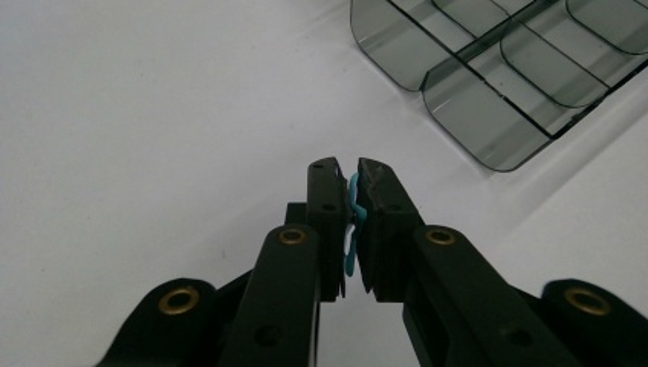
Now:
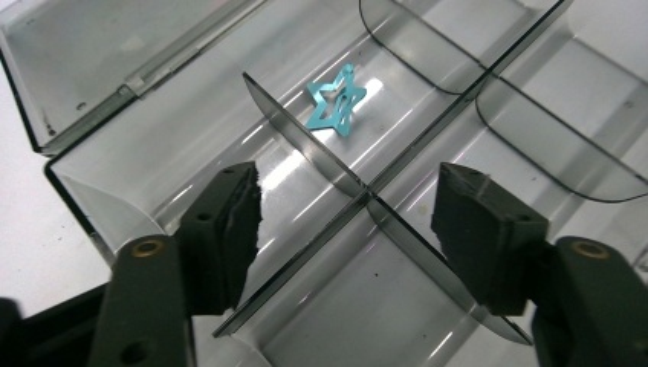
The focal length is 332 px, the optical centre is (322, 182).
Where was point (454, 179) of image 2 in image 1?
on the gripper
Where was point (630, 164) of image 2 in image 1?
out of view
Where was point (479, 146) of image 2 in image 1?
[564, 26]
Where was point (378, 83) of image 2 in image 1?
out of view
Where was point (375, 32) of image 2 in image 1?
out of view
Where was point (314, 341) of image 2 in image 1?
[465, 112]
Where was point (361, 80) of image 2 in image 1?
out of view
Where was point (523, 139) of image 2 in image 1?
[594, 25]
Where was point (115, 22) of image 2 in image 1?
out of view
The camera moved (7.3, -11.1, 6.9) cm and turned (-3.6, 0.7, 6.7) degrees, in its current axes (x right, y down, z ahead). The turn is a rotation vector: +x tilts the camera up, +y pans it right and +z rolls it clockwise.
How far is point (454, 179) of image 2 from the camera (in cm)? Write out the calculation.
In image 1: it moves with the camera, so can't triangulate
Depth ≈ 7.5 cm
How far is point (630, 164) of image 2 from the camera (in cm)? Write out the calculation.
In image 1: out of view, so can't triangulate
Depth ≈ 12.5 cm
